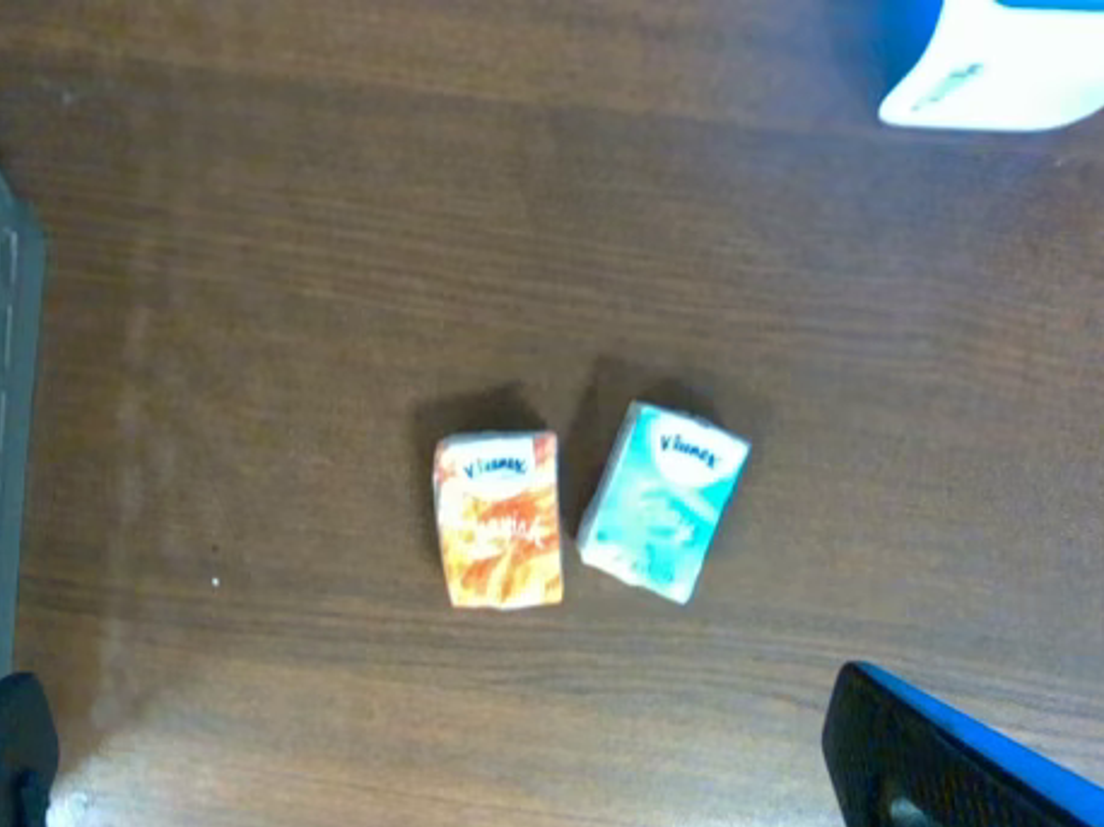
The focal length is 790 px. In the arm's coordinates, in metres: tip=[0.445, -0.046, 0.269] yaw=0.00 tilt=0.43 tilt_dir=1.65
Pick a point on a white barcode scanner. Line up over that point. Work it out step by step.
White barcode scanner: at (1030, 61)
Where the gripper would land: (464, 498)
Offset right in the image ≈ 0.219 m
Offset up in the image ≈ 0.177 m
Image right, in the arm's axes = (cos(yaw), sin(yaw)) = (cos(0.00), sin(0.00)) = (1.000, 0.000)
Image up, in the arm's axes = (-sin(yaw), cos(yaw)) = (0.000, 1.000)
Move = offset right × image right + offset up × image up = 0.219 × (1.000, 0.000) + 0.177 × (0.000, 1.000) = (0.219, 0.177) m
New position = tip + move = (0.445, -0.046) + (0.219, 0.177) = (0.664, 0.131) m
Distance to move = √(0.219² + 0.177²) = 0.282 m
Lined up to begin with (within 0.02 m)? 0.282 ≥ 0.02, so no
